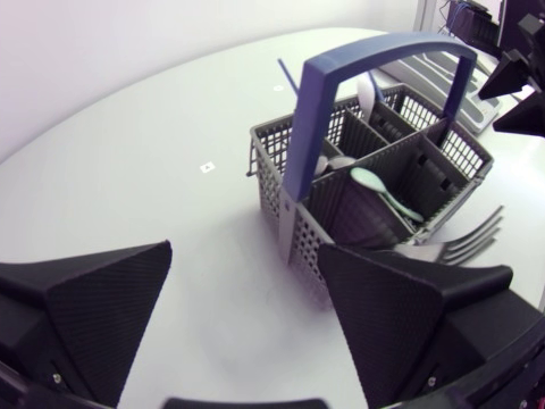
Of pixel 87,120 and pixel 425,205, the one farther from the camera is pixel 87,120.
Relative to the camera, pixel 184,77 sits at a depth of 50.0cm.
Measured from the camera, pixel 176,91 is 46.7cm away.
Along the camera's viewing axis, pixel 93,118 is 42.8cm out.
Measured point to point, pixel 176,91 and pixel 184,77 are 6.0cm apart.
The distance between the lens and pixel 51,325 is 3.5cm.
